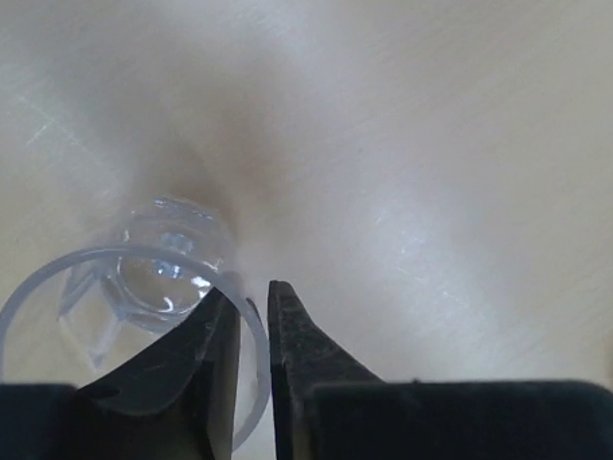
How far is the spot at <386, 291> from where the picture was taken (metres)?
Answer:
0.198 metres, roughly.
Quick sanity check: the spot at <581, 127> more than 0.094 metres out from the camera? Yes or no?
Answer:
Yes
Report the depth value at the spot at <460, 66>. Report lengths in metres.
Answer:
Its depth is about 0.180 metres.
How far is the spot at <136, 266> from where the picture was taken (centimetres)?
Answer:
18.1 centimetres, roughly.
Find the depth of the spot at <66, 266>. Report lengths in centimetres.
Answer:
It's roughly 17.5 centimetres from the lens.
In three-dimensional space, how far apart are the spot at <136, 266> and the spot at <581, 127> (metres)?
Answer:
Roughly 0.165 metres in a straight line.
